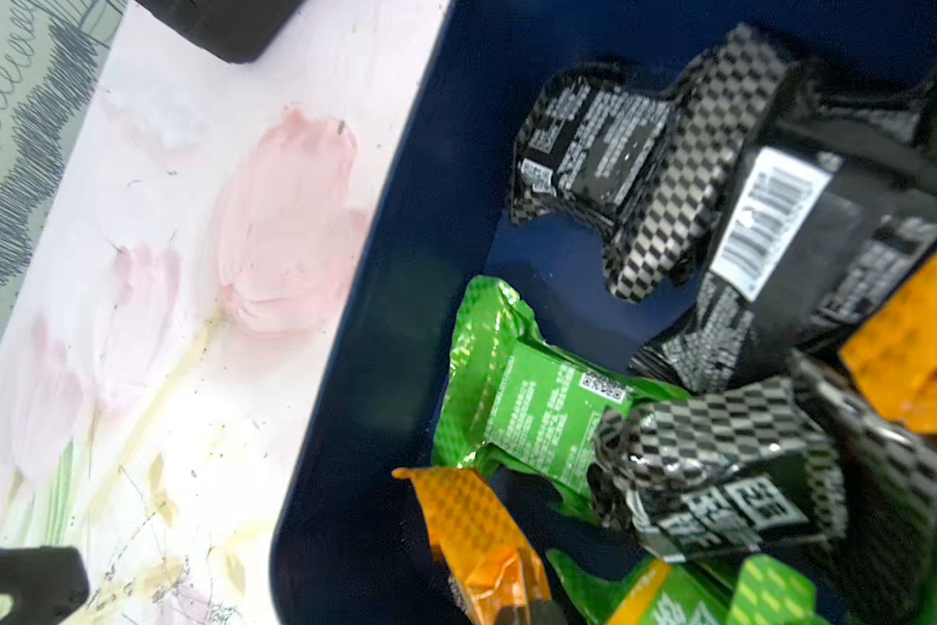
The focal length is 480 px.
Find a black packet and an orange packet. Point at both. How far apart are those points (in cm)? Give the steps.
Black packet: pixel (716, 472), depth ≈ 10.1 cm
Orange packet: pixel (480, 543), depth ≈ 11.6 cm
Offset in the image plane ≈ 5.5 cm
Depth offset = 11.6 - 10.1 = 1.5 cm
Distance = √(offset in the image plane² + depth offset²) = √(5.5² + 1.5²) = 5.7 cm
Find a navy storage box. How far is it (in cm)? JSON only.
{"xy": [555, 6], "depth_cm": 13.2}
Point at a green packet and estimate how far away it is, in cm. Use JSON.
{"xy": [527, 395], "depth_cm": 14.4}
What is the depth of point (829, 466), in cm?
9.7
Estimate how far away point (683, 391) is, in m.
0.130
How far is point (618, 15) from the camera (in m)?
0.129
